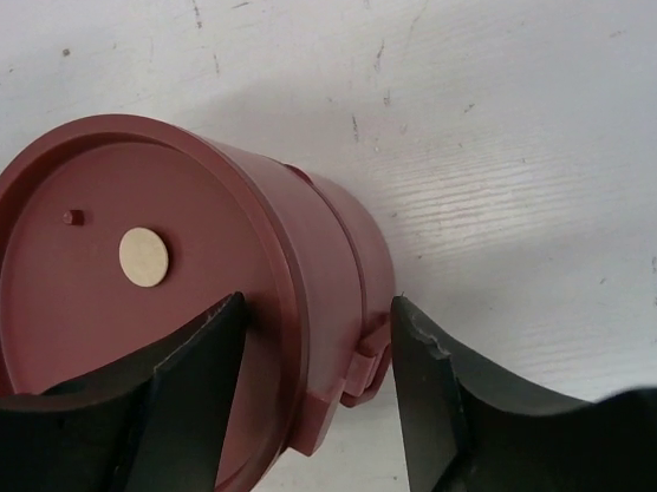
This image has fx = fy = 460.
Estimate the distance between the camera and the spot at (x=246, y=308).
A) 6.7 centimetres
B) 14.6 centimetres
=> B) 14.6 centimetres
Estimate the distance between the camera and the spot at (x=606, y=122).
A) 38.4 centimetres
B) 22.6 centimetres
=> B) 22.6 centimetres
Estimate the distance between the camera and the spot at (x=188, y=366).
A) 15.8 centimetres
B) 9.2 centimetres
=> B) 9.2 centimetres
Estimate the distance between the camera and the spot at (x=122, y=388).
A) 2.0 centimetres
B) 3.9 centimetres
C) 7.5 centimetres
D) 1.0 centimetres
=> C) 7.5 centimetres
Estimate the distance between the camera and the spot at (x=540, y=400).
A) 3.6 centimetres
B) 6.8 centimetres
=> B) 6.8 centimetres
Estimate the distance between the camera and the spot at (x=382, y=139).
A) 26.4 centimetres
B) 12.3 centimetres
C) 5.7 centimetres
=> A) 26.4 centimetres
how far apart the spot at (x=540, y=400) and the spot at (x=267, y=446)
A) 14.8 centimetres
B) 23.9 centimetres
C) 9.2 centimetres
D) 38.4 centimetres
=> C) 9.2 centimetres
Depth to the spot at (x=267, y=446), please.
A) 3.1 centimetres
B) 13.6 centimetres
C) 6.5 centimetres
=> B) 13.6 centimetres
